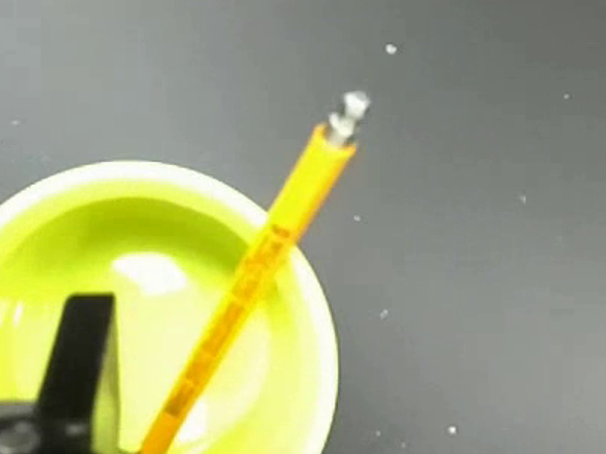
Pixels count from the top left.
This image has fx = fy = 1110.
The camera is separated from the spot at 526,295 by 34cm.
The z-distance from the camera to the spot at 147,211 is 25cm.
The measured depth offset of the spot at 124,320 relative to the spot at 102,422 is 17cm.
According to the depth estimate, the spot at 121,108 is 32cm from the camera.
